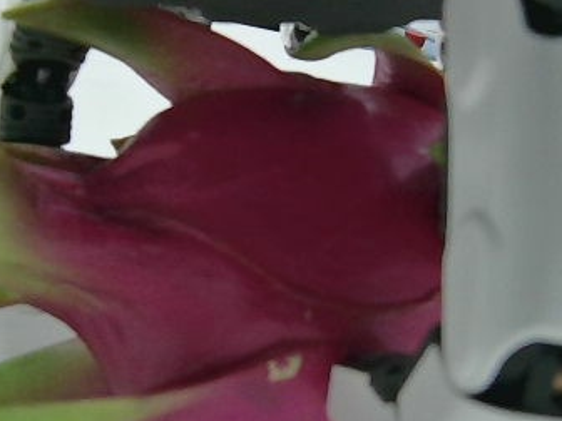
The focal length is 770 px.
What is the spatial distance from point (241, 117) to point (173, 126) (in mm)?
11

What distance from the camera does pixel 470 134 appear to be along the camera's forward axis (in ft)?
0.267

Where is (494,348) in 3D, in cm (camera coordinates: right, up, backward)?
(2.1, -1.3, -7.7)

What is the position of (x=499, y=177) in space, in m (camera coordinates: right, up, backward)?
(0.022, 0.003, -0.078)

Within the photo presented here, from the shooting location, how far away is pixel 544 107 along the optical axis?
0.076 m

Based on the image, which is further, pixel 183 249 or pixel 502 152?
pixel 183 249

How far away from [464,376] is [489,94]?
0.094 ft

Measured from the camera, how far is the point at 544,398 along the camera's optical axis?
0.079 m

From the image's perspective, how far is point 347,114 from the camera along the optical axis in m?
0.129

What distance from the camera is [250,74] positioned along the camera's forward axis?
133 mm

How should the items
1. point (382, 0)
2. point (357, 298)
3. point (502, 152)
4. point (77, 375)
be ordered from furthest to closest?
point (77, 375)
point (357, 298)
point (382, 0)
point (502, 152)

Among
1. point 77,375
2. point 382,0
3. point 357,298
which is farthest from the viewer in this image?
point 77,375

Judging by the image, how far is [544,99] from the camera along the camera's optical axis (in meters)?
0.076

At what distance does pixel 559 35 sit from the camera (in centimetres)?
7.7

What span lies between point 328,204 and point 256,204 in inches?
0.45

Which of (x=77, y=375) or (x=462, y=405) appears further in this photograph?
(x=77, y=375)

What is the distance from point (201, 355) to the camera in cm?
12.6

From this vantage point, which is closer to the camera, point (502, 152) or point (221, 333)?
point (502, 152)

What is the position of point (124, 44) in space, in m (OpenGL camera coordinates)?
(-0.026, 0.028, -0.129)

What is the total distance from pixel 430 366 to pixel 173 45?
71 mm

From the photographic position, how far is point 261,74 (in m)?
0.133

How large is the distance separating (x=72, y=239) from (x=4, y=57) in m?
0.047
